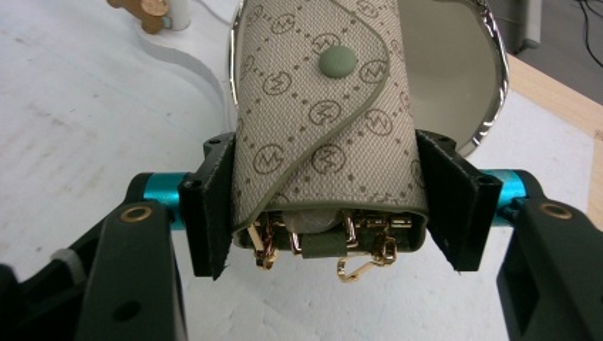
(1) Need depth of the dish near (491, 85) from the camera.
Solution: 13.9 centimeters
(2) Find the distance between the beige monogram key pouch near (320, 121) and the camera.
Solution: 8.8 centimeters
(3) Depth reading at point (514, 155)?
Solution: 25.3 centimeters
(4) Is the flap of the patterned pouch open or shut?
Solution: The flap is folded over and shut.
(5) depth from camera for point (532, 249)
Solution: 6.4 centimeters
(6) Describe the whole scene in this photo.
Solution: A two-fingered black gripper with teal parts holds a beige monogram pouch with green trim and gold metal clips. Behind the pouch is a round, shiny-rimmed dish on a pale, scuffed tabletop. A wooden edge and some dark cables are visible to the right.
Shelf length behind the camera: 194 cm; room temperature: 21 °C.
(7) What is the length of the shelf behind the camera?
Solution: 194 cm
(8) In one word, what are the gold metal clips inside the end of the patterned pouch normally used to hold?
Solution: Keys
